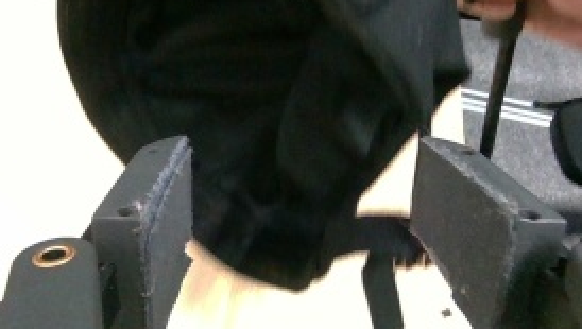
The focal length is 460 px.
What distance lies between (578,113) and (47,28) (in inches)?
19.21

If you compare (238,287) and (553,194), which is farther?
(553,194)

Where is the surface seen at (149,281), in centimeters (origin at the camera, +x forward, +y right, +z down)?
(7.5, -2.3, 1.9)

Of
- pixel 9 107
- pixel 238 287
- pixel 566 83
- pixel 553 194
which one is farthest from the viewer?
pixel 566 83

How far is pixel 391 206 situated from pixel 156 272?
27.9 centimetres

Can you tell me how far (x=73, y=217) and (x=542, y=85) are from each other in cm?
161.4

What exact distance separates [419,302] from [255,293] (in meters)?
0.102

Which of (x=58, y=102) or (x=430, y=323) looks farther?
(x=58, y=102)

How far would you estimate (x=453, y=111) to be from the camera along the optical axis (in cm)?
40.8

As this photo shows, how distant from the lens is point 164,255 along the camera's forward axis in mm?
83

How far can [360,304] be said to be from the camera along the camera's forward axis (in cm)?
29.0

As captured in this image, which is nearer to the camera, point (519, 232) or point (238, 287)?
point (519, 232)

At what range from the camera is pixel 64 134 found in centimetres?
34.6

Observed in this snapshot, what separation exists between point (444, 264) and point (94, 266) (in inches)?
2.56

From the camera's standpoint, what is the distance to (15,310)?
0.184 ft

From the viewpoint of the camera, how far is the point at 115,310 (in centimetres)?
7.4

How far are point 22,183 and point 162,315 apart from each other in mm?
285

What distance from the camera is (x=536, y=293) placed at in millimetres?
76

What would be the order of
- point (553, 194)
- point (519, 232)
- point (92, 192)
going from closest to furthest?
point (519, 232) → point (92, 192) → point (553, 194)

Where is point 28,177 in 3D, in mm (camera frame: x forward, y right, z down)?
(318, -188, 9)

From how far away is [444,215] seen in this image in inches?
3.65

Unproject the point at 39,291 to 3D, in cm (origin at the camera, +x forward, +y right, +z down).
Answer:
(5.9, -3.3, 1.7)

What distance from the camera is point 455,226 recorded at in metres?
0.089
